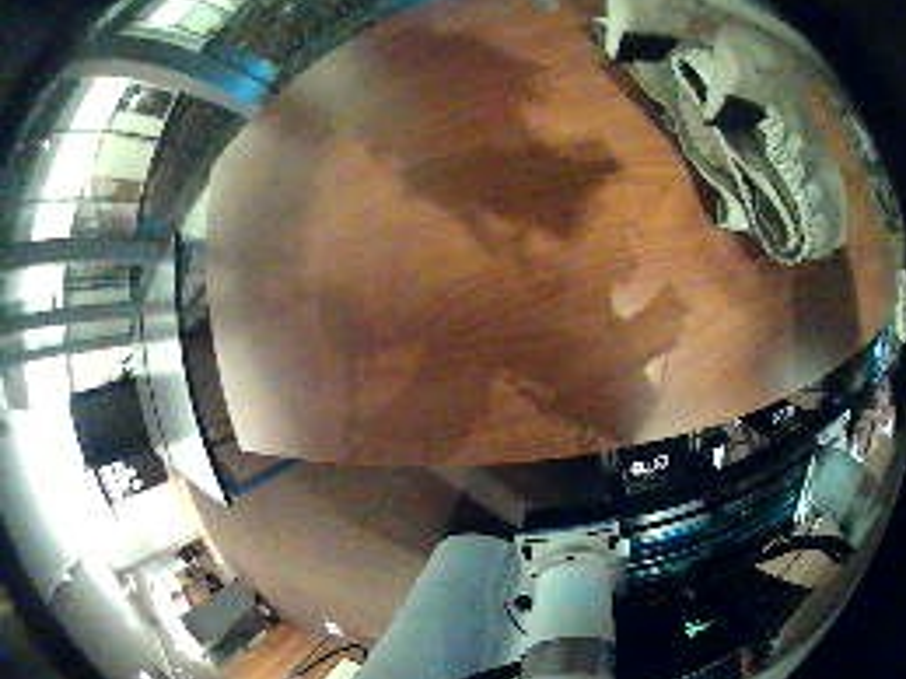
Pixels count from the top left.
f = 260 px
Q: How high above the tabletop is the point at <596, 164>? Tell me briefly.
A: Its height is 0.0 centimeters.
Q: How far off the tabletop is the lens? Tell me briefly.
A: It's 21.2 centimeters up.
